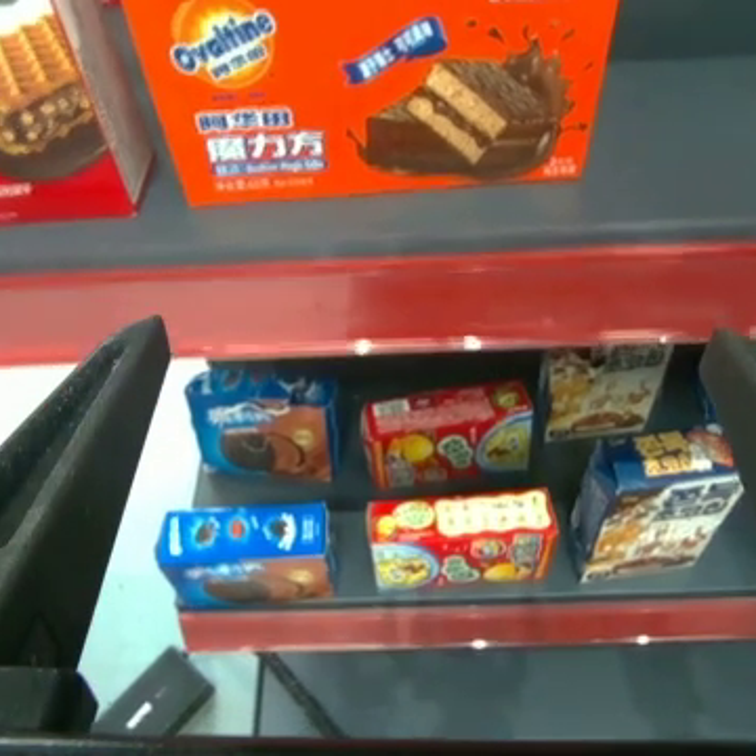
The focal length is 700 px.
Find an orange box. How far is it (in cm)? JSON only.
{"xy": [395, 95], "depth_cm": 25.4}
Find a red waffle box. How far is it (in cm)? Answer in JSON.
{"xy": [448, 433], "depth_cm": 59.0}
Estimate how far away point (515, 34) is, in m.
0.240
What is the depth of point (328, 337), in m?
0.279
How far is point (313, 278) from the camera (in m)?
0.267
